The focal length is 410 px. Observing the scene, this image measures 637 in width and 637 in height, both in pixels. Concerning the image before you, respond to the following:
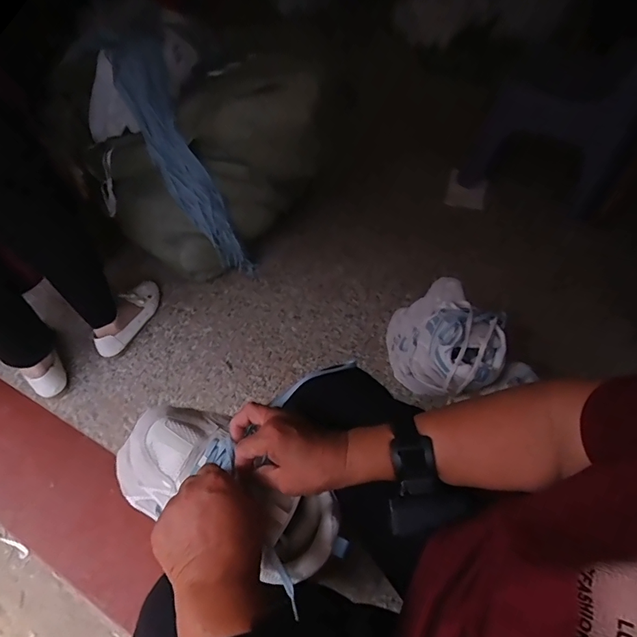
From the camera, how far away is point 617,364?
0.911 meters

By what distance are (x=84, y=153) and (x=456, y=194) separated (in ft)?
3.456

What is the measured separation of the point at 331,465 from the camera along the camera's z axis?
36.9 centimetres

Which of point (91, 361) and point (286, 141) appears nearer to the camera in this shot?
point (286, 141)

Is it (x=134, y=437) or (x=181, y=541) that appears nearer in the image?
(x=181, y=541)

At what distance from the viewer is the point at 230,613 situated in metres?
0.282

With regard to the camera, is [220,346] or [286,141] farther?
[220,346]

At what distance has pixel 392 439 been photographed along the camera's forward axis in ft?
1.218

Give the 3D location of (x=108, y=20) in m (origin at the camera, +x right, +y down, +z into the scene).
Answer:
(-0.771, -1.096, 1.517)

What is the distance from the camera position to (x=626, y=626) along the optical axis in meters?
0.202

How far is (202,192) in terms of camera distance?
98.5 cm

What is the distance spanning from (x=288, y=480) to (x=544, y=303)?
3.870ft

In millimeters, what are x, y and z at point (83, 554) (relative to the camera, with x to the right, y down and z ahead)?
(-449, 450, 789)

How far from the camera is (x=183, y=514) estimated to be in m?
0.339

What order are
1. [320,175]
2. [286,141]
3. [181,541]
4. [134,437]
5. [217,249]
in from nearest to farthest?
[181,541] < [134,437] < [286,141] < [217,249] < [320,175]

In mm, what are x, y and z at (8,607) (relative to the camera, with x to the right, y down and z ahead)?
(-570, 530, 757)

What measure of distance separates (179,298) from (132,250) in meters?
0.184

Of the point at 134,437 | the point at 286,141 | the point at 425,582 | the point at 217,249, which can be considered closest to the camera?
the point at 425,582

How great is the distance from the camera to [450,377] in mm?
703

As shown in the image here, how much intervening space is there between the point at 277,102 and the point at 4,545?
0.997 m

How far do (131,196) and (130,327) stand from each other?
0.327 m

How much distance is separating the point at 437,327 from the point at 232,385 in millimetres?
499

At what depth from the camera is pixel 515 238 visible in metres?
1.249
